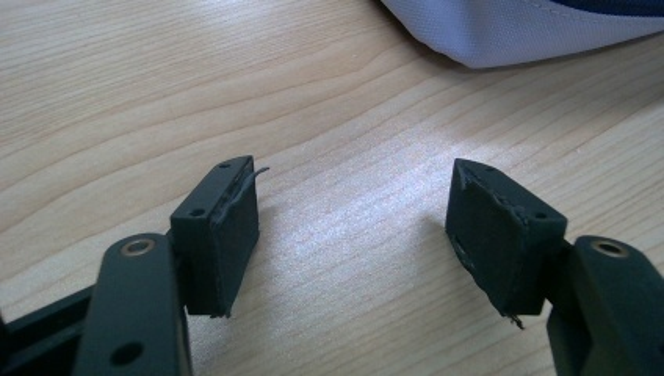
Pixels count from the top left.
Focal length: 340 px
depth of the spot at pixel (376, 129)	0.125 metres
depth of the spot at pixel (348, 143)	0.122 metres
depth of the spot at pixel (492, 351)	0.092 metres
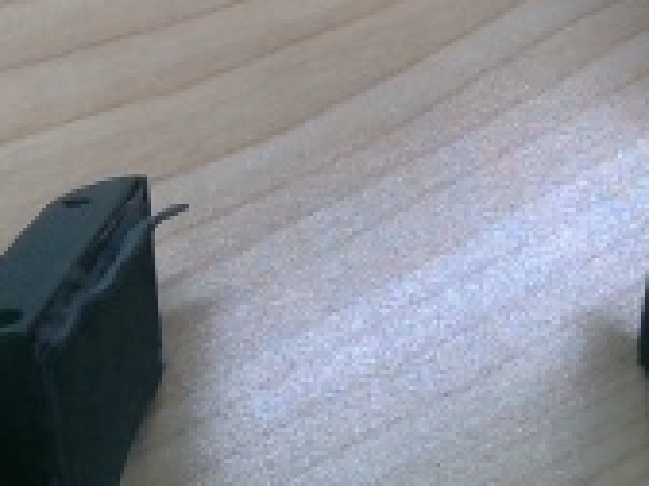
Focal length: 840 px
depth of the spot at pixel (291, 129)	0.122 metres
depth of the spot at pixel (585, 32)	0.130 metres
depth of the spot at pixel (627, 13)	0.132 metres
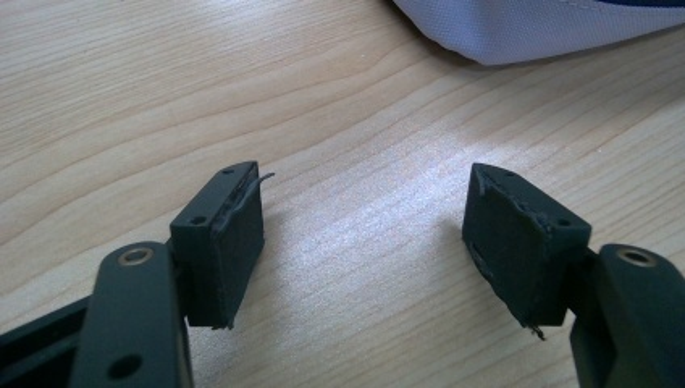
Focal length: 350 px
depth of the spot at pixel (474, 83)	0.135 metres
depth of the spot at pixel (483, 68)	0.138 metres
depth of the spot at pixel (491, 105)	0.130 metres
